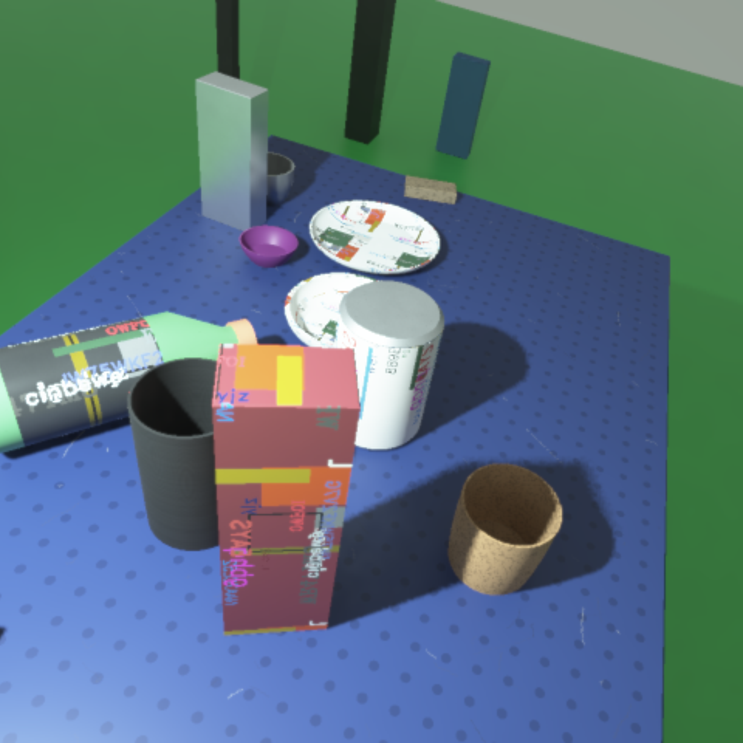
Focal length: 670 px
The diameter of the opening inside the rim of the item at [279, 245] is 5.3cm.
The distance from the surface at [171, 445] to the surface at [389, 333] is 15.4cm.
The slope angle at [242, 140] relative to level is 90 degrees.
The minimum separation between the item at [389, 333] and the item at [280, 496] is 10.6cm.
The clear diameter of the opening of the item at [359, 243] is 13.5cm.
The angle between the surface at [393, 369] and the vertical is 0 degrees.
